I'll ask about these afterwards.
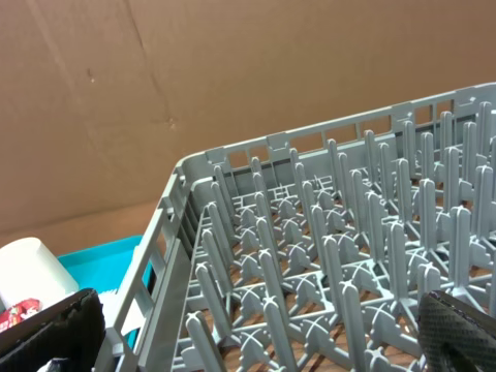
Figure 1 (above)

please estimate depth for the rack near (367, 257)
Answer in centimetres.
About 35.2 cm
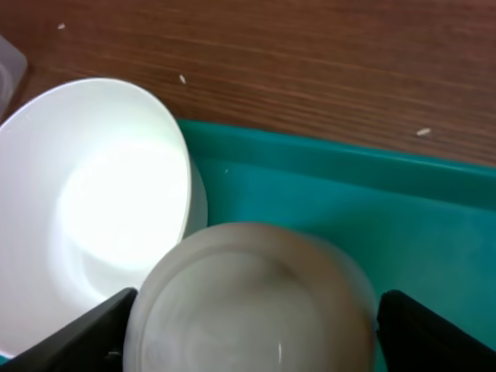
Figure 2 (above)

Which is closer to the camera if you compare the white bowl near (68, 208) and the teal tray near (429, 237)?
The teal tray
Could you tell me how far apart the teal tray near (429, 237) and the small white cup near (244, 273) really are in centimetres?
About 10.4 cm
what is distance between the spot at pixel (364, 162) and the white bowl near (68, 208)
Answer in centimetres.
About 15.3 cm
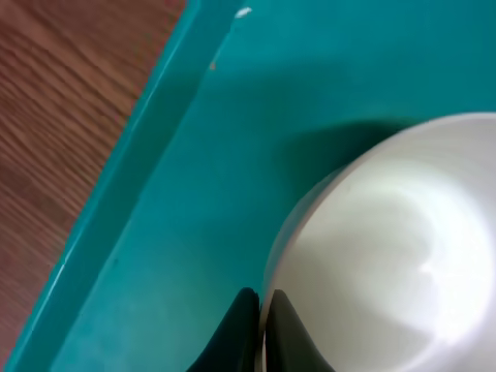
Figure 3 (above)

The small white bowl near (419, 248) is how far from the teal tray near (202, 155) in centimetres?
About 10.2 cm
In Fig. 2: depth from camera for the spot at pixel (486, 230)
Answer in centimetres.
About 13.8 cm
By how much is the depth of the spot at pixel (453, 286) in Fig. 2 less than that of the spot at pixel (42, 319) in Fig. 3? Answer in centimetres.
2.8 cm
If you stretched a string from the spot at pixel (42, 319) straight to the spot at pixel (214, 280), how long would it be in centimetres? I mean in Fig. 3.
About 8.4 cm
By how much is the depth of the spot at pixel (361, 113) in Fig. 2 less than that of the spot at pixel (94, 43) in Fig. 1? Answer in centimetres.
36.5 cm
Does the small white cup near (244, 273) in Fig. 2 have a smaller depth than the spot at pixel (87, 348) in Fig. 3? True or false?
True
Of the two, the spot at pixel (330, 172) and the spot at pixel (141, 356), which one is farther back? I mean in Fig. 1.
The spot at pixel (330, 172)
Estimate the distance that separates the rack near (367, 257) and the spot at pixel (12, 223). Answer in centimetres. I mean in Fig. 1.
About 69.0 cm
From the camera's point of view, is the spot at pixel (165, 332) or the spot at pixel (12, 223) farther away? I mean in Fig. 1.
The spot at pixel (12, 223)
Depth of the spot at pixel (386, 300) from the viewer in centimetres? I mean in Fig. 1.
About 28.4 cm
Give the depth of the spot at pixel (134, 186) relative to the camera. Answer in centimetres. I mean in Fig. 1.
About 64.8 cm
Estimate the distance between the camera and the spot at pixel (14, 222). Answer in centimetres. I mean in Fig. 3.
About 17.5 cm
